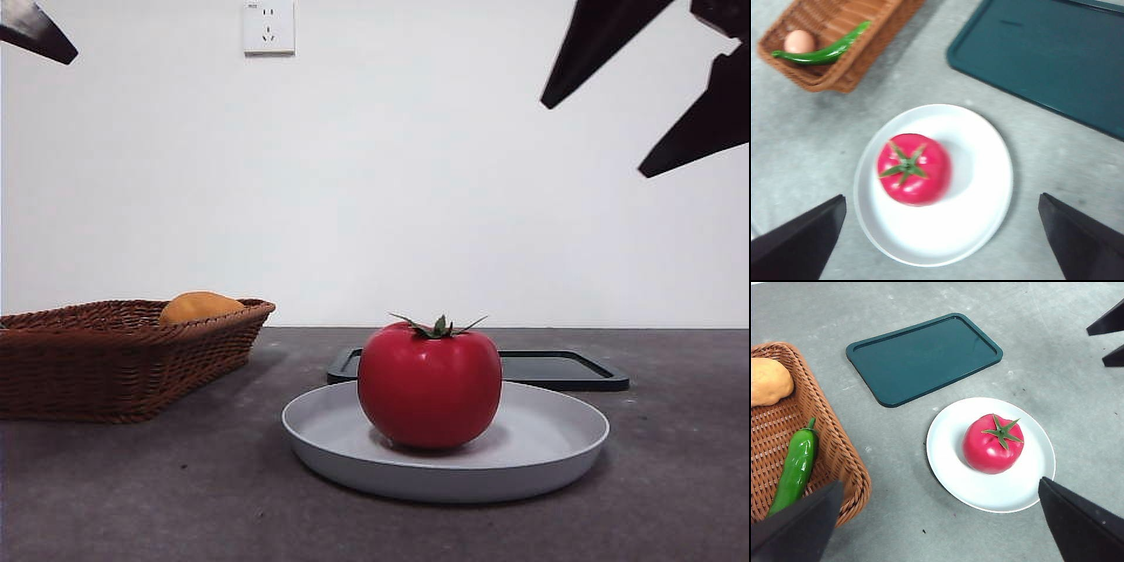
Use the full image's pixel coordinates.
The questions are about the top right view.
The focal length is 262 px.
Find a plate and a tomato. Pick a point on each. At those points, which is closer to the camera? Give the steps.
Plate: at (983, 192), depth: about 28.8 cm
Tomato: at (914, 169), depth: about 25.4 cm
Comparison: 25.4 < 28.8
Closer: tomato
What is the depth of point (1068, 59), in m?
0.320
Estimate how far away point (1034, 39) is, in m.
0.345
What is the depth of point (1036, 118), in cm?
30.8
